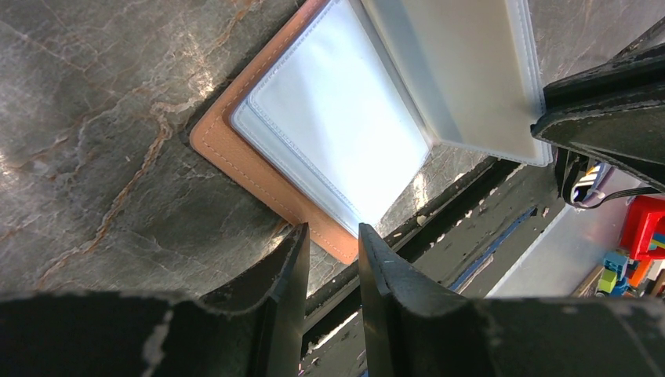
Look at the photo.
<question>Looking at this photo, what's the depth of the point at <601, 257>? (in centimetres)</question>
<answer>Roughly 62.8 centimeters</answer>
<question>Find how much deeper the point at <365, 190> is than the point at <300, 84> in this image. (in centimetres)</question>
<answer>Roughly 3.8 centimeters</answer>
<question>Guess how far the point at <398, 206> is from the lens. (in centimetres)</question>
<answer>Roughly 19.7 centimeters</answer>
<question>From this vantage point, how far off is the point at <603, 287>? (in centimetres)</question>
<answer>Roughly 66.8 centimeters</answer>
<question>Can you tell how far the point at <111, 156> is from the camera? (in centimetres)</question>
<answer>Roughly 10.1 centimeters</answer>
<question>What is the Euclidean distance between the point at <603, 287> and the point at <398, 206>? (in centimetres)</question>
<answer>Roughly 70.6 centimeters</answer>
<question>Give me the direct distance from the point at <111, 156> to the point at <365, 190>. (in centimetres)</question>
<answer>Roughly 10.0 centimeters</answer>
